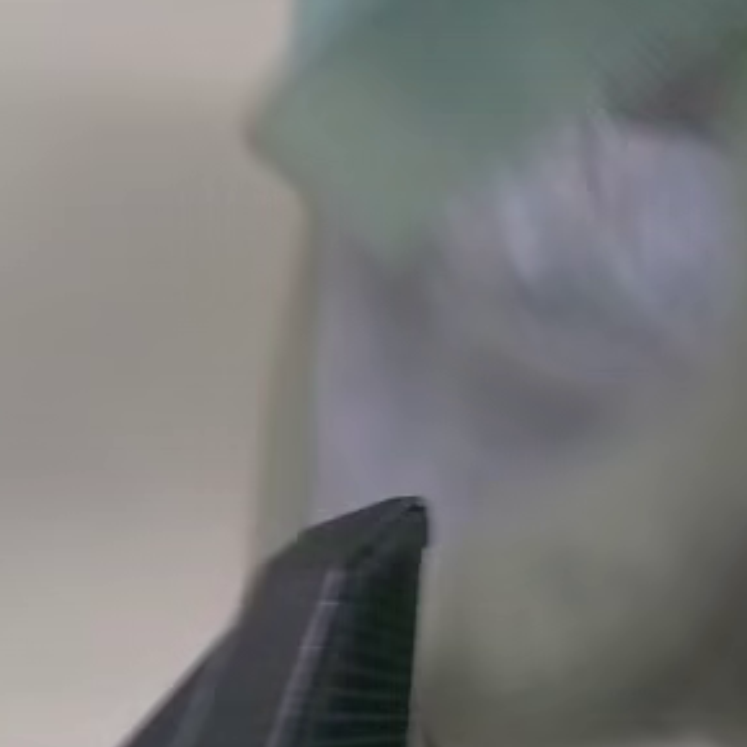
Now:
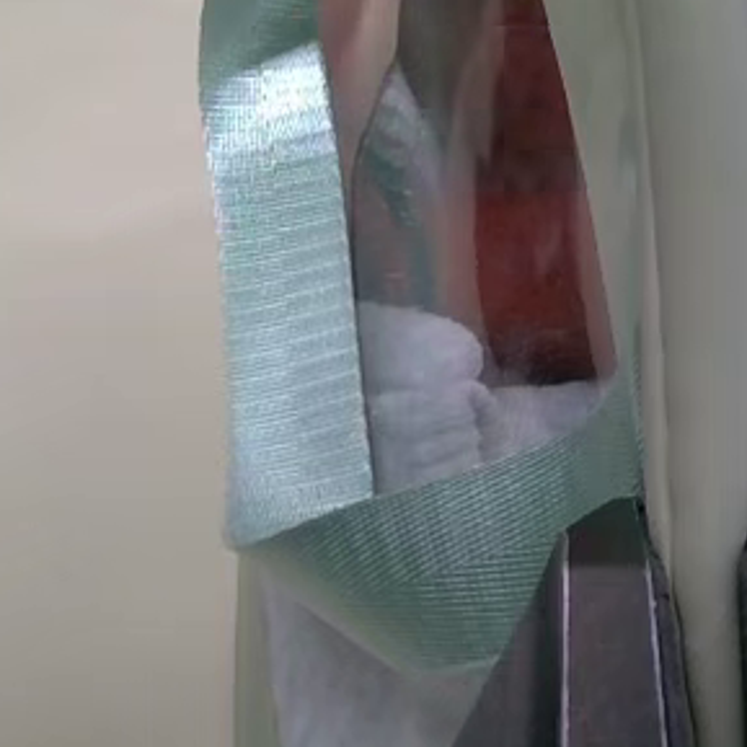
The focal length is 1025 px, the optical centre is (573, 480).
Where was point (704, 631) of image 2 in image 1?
moved
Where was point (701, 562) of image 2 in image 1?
moved
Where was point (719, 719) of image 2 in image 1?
moved
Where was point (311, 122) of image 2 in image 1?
out of view
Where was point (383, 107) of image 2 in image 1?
out of view
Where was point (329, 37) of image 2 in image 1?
out of view
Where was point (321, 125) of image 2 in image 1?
out of view
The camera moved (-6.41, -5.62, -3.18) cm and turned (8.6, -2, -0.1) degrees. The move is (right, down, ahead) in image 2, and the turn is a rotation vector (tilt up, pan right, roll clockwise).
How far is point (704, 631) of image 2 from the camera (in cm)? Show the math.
Same point in image 1: it moved, so can't triangulate
Depth by eye ≈ 7.5 cm
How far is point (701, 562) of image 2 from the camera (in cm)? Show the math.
Same point in image 1: it moved, so can't triangulate
Depth by eye ≈ 7.6 cm
